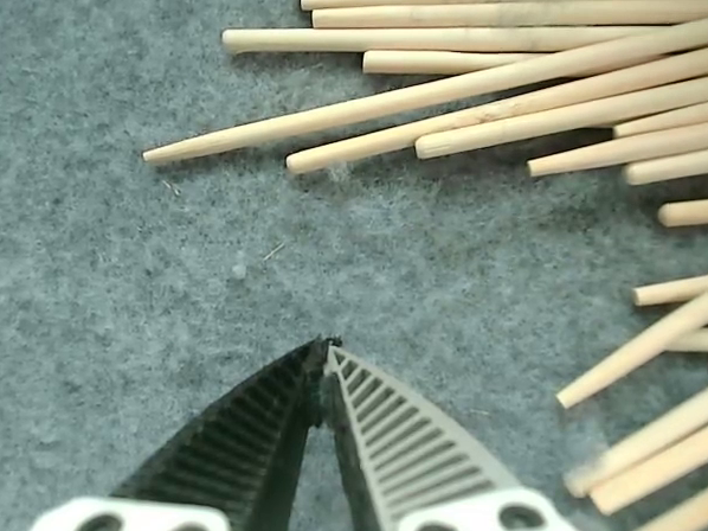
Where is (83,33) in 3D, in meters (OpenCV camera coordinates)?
(-0.081, -0.069, 0.159)

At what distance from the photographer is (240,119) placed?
5.83 inches

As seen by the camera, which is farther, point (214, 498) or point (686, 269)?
point (686, 269)

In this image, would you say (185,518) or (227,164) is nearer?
(185,518)

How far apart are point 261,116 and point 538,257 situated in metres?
0.08

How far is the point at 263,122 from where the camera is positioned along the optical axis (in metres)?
0.14

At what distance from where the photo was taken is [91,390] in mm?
146

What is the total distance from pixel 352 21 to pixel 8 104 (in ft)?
0.35

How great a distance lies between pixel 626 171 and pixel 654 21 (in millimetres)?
39

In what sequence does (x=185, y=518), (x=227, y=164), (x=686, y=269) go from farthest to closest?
(x=227, y=164), (x=686, y=269), (x=185, y=518)

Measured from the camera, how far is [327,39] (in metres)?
0.14

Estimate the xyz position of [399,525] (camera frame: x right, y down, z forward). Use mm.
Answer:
(6, 36, 74)

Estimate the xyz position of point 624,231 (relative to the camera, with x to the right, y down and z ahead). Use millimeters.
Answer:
(65, -8, 130)

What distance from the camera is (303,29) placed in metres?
0.14

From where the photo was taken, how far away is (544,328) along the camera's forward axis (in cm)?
13.0

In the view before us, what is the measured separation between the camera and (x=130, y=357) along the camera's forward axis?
0.15m

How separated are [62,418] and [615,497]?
14.2 centimetres

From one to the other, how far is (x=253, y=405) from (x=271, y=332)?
36mm

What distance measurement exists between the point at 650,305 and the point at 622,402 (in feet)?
0.08

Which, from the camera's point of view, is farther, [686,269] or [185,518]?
[686,269]

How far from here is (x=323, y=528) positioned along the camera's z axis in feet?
0.44

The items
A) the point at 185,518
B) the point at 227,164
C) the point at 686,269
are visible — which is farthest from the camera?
the point at 227,164

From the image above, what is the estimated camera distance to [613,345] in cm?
12.8
